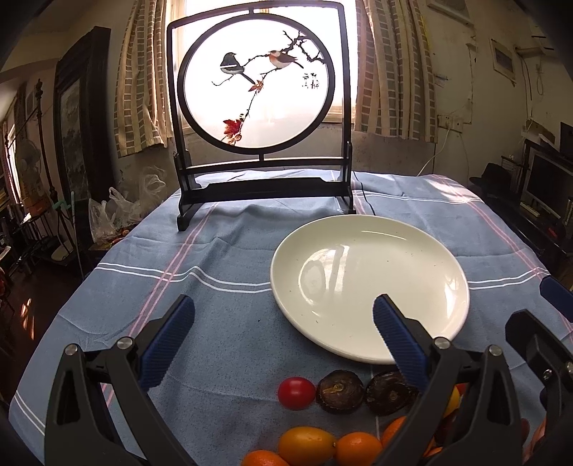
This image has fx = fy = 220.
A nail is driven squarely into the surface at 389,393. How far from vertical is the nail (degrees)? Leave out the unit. 23
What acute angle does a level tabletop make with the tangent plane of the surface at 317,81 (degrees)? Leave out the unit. 87
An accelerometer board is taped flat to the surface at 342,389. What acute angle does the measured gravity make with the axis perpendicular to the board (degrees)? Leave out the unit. 16
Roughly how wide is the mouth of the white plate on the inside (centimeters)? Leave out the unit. 24.6
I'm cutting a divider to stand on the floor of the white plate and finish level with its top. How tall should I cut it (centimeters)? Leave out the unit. 3.0
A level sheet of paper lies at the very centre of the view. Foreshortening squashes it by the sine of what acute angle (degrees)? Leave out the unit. 33
